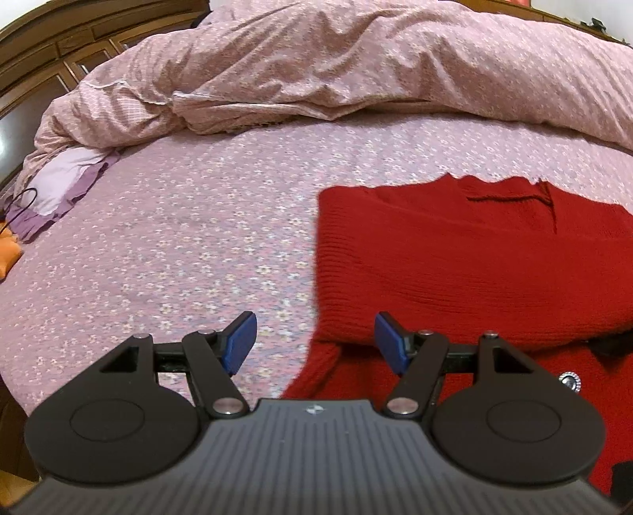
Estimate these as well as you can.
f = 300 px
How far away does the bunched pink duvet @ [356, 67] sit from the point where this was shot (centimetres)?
Its depth is about 41.9 centimeters.
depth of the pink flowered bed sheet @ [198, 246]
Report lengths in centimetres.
That's 30.5 centimeters.
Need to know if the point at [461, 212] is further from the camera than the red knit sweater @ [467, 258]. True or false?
True.
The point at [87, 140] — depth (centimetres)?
About 53.3 centimeters from the camera.
